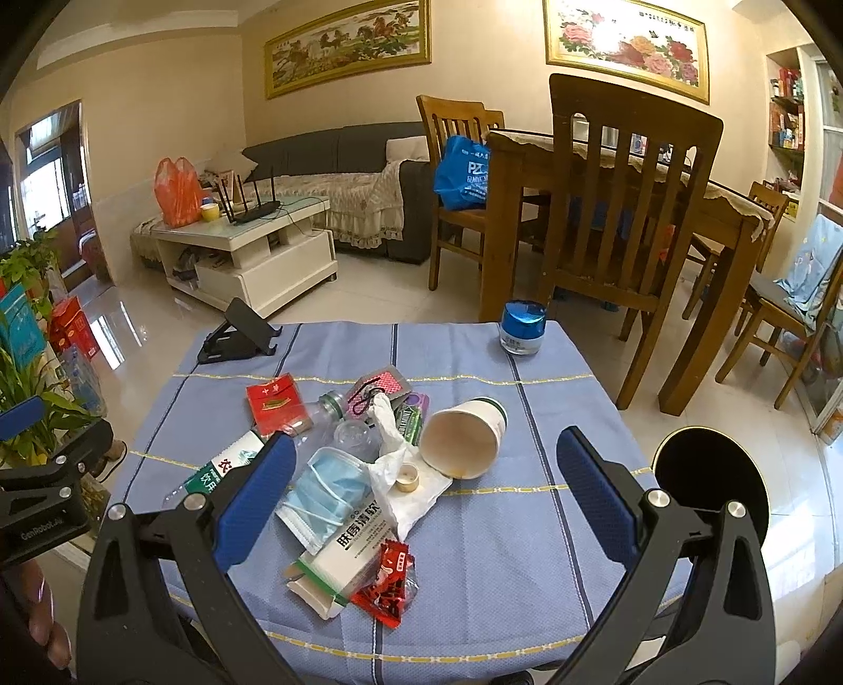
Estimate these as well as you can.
Using a camera-centered coordinate system with x right, y down, z forward, where is the blue lid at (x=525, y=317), in inches? (5.3, -1.2, 16.6)
